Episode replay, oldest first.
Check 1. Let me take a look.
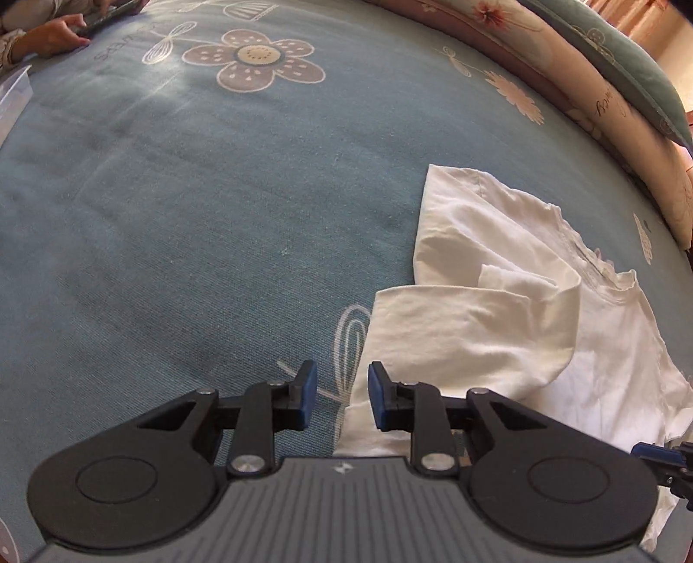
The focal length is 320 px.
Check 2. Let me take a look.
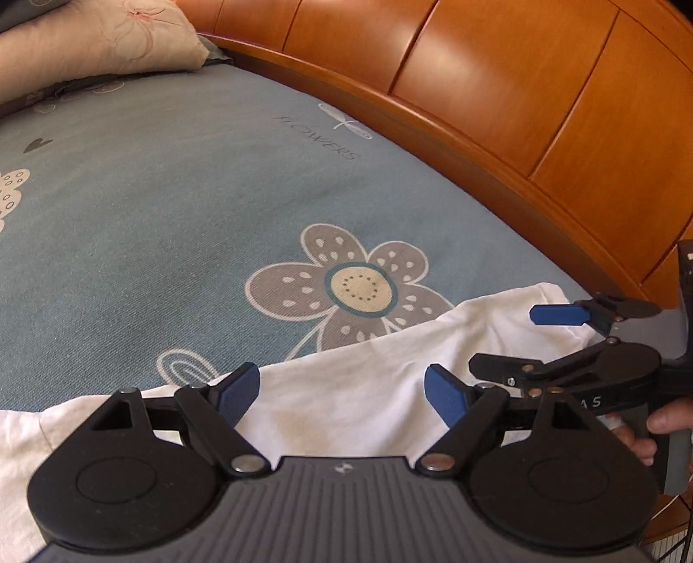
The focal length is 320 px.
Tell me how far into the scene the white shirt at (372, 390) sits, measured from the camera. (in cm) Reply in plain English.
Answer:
The white shirt at (372, 390) appears at a camera distance of 18.7 cm.
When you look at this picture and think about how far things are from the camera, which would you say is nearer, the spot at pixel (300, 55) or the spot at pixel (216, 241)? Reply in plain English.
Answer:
In this photo, of the spot at pixel (300, 55) and the spot at pixel (216, 241), the one closer to the camera is the spot at pixel (216, 241).
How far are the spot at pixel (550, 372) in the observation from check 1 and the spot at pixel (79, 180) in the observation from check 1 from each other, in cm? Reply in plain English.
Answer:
The vector from the spot at pixel (550, 372) in the observation from check 1 to the spot at pixel (79, 180) in the observation from check 1 has a length of 36.1 cm.
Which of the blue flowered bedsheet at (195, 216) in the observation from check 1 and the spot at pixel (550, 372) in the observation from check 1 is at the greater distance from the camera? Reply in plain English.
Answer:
Of the pair the blue flowered bedsheet at (195, 216) in the observation from check 1 and the spot at pixel (550, 372) in the observation from check 1, the one farther out is the blue flowered bedsheet at (195, 216) in the observation from check 1.
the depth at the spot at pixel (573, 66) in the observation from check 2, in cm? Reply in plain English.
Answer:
The camera's distance to the spot at pixel (573, 66) in the observation from check 2 comes out to 27.7 cm.
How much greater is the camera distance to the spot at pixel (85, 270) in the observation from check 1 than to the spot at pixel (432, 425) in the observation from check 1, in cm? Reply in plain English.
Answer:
Measured from the camera, the spot at pixel (85, 270) in the observation from check 1 sits behind the spot at pixel (432, 425) in the observation from check 1 by 9.2 cm.
